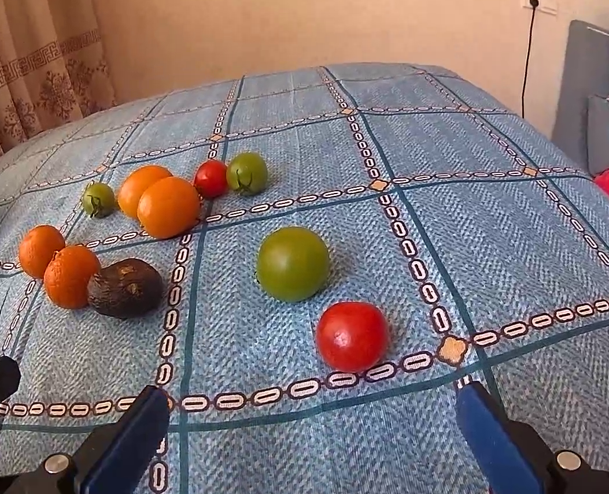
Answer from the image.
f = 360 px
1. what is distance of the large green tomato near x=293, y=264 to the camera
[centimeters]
approx. 15.2 centimeters
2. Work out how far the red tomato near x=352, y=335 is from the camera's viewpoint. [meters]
approx. 0.126 meters
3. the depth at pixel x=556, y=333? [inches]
approx. 5.0 inches
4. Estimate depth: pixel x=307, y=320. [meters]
approx. 0.156 meters
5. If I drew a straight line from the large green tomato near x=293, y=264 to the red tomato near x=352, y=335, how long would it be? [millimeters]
approx. 42 millimeters
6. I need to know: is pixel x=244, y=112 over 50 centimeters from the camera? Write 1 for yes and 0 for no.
0
